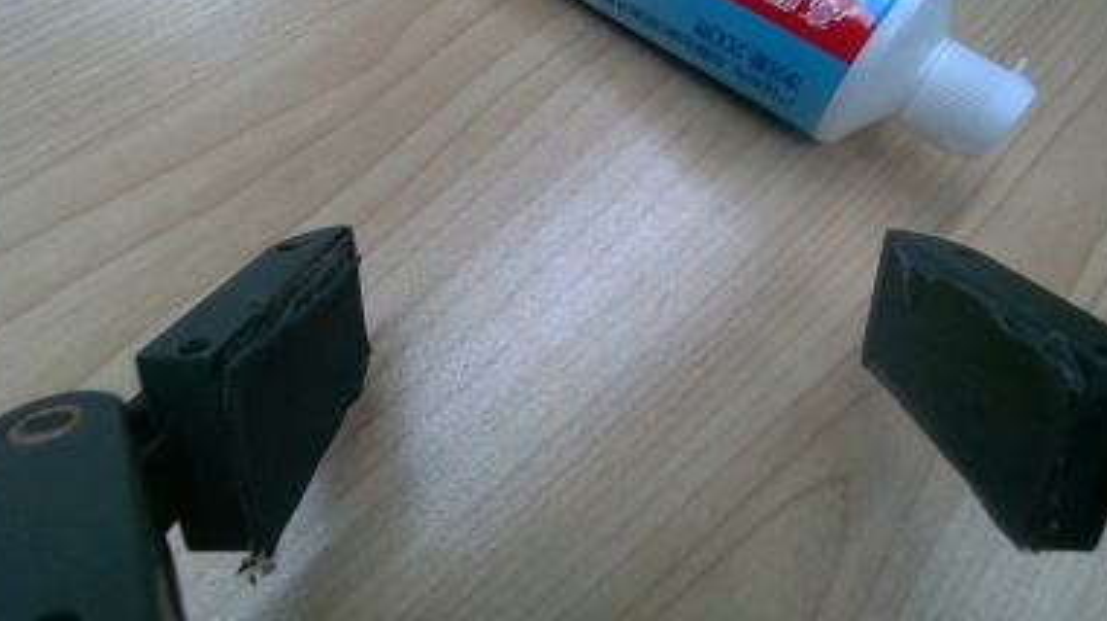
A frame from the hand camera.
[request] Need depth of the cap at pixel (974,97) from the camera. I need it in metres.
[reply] From the lens, the cap at pixel (974,97) is about 0.111 metres away.
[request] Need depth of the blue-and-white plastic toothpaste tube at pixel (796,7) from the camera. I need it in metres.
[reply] From the lens, the blue-and-white plastic toothpaste tube at pixel (796,7) is about 0.111 metres away.
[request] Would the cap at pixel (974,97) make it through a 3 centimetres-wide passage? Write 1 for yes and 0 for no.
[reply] 1
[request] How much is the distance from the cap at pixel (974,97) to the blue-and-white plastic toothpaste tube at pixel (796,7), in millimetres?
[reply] The estimated distance from the blue-and-white plastic toothpaste tube at pixel (796,7) to the cap at pixel (974,97) is 35 millimetres.
